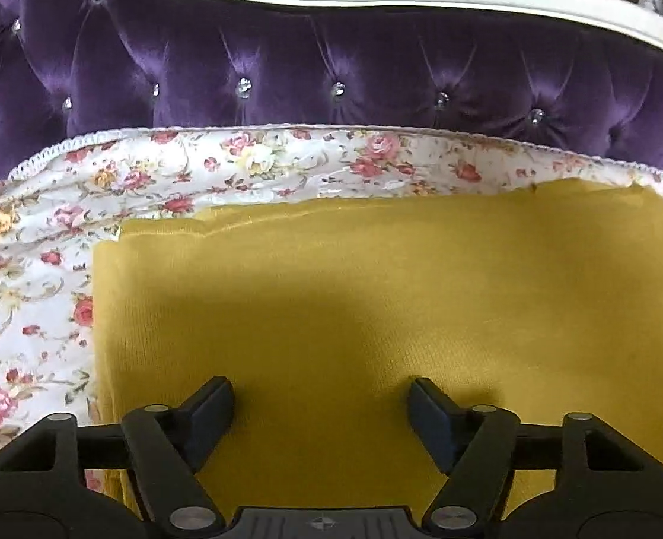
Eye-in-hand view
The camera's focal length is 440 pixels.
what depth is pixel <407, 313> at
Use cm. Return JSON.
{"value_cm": 18.7}

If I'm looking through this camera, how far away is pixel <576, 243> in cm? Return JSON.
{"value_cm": 25.1}

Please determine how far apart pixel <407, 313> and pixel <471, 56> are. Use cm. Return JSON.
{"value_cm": 29.6}

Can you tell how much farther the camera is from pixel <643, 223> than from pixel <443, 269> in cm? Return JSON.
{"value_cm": 6.5}

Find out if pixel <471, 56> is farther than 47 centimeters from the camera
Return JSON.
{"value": false}

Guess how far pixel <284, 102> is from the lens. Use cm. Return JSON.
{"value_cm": 40.4}

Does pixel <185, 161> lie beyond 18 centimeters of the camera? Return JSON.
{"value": true}

